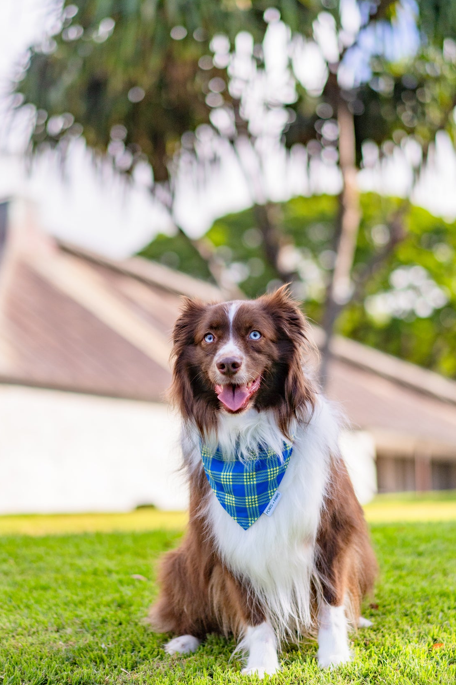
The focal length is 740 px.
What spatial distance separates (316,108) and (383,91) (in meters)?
0.97

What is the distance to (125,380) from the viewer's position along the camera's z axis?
12312 millimetres

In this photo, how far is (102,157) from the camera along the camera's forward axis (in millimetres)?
10709

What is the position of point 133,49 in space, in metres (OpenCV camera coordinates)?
(-1.13, -3.51, 8.73)

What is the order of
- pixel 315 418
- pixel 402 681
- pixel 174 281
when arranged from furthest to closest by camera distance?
pixel 174 281, pixel 315 418, pixel 402 681

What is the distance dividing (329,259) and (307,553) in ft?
75.8

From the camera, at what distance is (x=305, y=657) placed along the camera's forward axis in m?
2.87

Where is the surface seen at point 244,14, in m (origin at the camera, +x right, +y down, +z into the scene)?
(0.20, -3.85, 8.55)

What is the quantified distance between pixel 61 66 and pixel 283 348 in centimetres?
827

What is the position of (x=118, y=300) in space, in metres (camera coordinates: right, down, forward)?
(-2.41, -0.92, 16.29)

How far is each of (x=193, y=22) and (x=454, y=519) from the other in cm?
616

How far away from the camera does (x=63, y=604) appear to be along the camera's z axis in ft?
12.2

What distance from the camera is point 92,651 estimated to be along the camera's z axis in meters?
3.00

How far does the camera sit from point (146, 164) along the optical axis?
10.9 metres

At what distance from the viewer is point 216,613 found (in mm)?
3083

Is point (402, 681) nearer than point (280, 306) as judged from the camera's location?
Yes

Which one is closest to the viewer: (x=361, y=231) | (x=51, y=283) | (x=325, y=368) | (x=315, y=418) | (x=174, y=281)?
(x=315, y=418)

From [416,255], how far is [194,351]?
23252mm

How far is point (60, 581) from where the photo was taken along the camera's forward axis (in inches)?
166

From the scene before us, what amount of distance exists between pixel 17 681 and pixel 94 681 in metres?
0.28

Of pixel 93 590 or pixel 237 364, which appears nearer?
pixel 237 364

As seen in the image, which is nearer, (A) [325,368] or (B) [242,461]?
(B) [242,461]

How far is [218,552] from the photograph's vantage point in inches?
114
